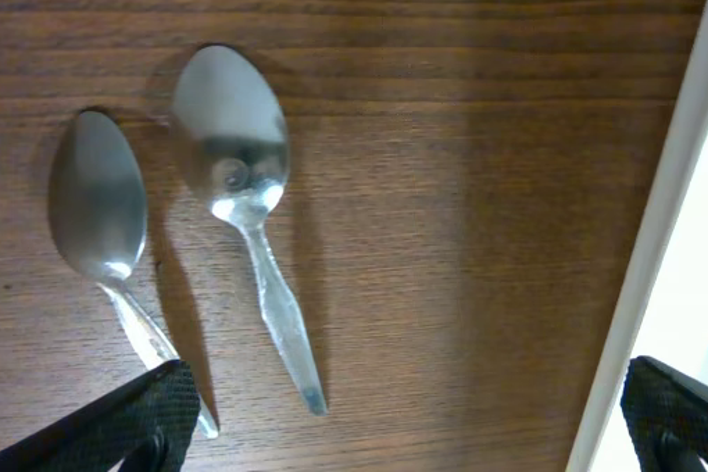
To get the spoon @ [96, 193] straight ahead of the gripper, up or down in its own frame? Go up.
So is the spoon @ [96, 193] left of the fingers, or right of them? Pretty sure it's left.
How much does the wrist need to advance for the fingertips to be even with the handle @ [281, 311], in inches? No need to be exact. 2 inches.
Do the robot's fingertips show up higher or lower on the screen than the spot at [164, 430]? The robot's fingertips are higher in the image.
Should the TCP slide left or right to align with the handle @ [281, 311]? It's left for the handle @ [281, 311].
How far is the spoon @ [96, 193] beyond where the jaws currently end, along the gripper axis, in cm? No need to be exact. Approx. 4 centimeters.
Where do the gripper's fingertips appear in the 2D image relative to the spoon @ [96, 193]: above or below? The gripper's fingertips appear below the spoon @ [96, 193] in the 2D image.
